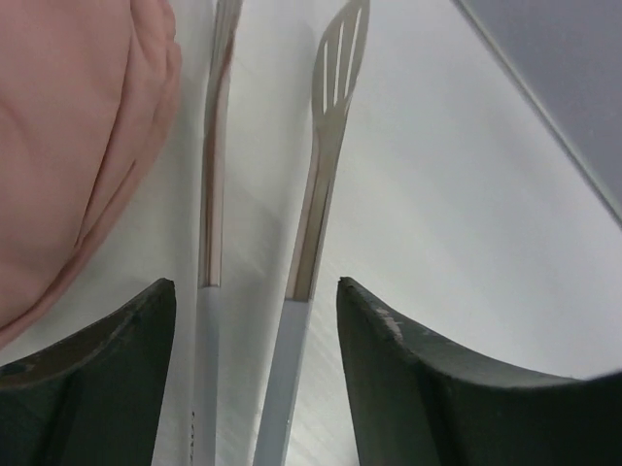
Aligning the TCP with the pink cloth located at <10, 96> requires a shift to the left.
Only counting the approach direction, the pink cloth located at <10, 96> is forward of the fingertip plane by 2.8 centimetres.
